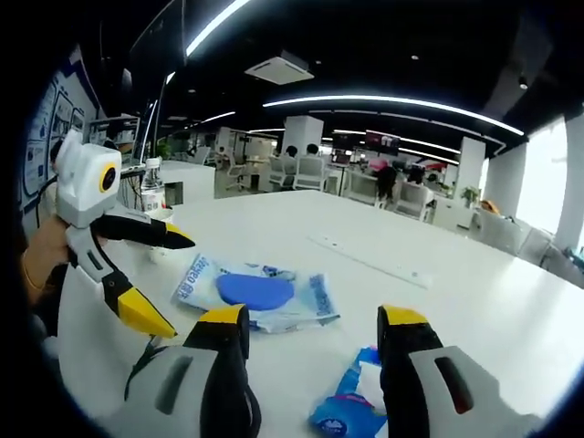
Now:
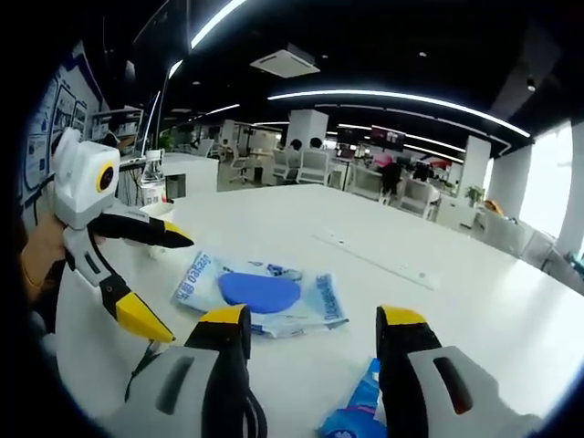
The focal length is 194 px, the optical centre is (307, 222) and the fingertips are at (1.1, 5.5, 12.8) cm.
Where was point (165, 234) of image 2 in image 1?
[166, 234]
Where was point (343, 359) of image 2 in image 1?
[334, 352]
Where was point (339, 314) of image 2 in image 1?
[331, 311]
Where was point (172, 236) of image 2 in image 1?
[173, 237]
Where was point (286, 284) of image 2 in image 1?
[281, 284]
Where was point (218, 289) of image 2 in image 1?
[216, 290]
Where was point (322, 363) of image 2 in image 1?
[314, 356]
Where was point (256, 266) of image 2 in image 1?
[252, 268]
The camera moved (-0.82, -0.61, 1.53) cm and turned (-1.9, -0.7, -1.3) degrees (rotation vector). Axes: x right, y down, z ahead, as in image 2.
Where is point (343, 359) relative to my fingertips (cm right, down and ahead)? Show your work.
In image 1: (334, 352)
Lens distortion: too large to triangulate
Estimated depth ≈ 16.7 cm
Right of the camera ≈ 3.8 cm
Down from the camera ≈ 14.8 cm
Offset = (right, down, depth) - fingertips = (3.8, 14.8, 16.7) - (1.1, 5.5, 12.8) = (2.7, 9.3, 3.9) cm
Would the fingertips close on that exact spot? no
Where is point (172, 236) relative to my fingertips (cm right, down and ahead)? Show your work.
In image 1: (173, 237)
Lens distortion: too large to triangulate
Estimated depth ≈ 19.0 cm
Right of the camera ≈ -16.3 cm
Down from the camera ≈ 1.7 cm
Offset = (right, down, depth) - fingertips = (-16.3, 1.7, 19.0) - (1.1, 5.5, 12.8) = (-17.4, -3.8, 6.2) cm
Would the fingertips close on that exact spot? no
